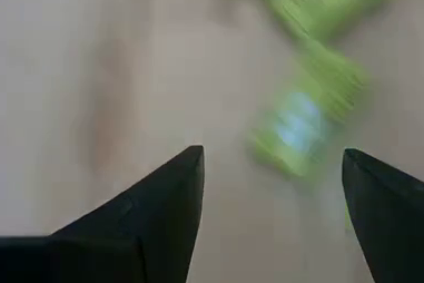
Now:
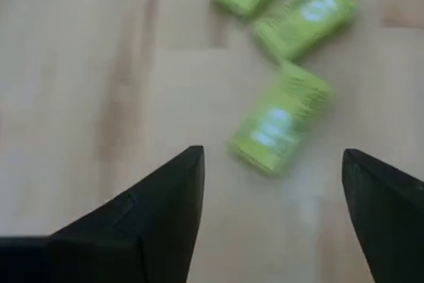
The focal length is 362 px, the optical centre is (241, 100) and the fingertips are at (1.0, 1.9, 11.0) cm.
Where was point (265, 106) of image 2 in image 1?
[286, 95]
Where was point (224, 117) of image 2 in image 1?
[236, 107]
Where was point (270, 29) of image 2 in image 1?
[293, 1]
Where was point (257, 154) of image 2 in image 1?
[278, 151]
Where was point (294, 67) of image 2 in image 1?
[322, 48]
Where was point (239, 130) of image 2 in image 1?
[256, 124]
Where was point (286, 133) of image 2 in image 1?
[312, 127]
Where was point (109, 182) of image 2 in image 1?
[101, 182]
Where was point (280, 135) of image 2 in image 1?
[306, 130]
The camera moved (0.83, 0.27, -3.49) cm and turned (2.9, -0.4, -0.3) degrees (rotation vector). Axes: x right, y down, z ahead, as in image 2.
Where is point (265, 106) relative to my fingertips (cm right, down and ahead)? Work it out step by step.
In image 1: (286, 95)
Lens distortion: small
Corrected for the turn = (286, 95) rotated by (-2.9, 0.4, 0.3) degrees = (289, 114)
Disparity in x = 289 - 265 = 24 px
Pixels from centre = 289 - 241 = 48 px
Depth = (focal length * move right - pixels from centre * move ahead) / disparity = (362 * 0.83 - 48 * (-3.49)) / 24 = (300.46 - (-167.52)) / 24 = 467.98 / 24 = 19.5 cm
Right of the camera = (x - centre x) * depth / focal length = (265 - 241) * 19.5 / 362 = 1.3 cm
Down from the camera = (y - centre y) * depth / focal length = (106 - 100) * 19.5 / 362 = 0.3 cm
Offset = (right, down, depth) - fingertips = (1.3, 0.3, 19.5) - (1.0, 1.9, 11.0) = (0.3, -1.6, 8.5) cm
Between the fingers? no
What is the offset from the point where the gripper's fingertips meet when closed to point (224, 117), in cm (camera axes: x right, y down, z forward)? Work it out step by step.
In image 1: (236, 107)
Lens distortion: small
Corrected for the turn = (236, 107) rotated by (-2.9, 0.4, 0.3) degrees = (238, 125)
Disparity in x = 238 - 224 = 14 px
Pixels from centre = 238 - 241 = -3 px
Depth = (focal length * move right - pixels from centre * move ahead) / disparity = (362 * 0.83 - (-3) * (-3.49)) / 14 = (300.46 - 10.47) / 14 = 289.99 / 14 = 20.7 cm
Right of the camera = (x - centre x) * depth / focal length = (224 - 241) * 20.7 / 362 = -1.0 cm
Down from the camera = (y - centre y) * depth / focal length = (117 - 100) * 20.7 / 362 = 1.0 cm
Offset = (right, down, depth) - fingertips = (-1.0, 1.0, 20.7) - (1.0, 1.9, 11.0) = (-2.0, -0.9, 9.7) cm
Between the fingers? no
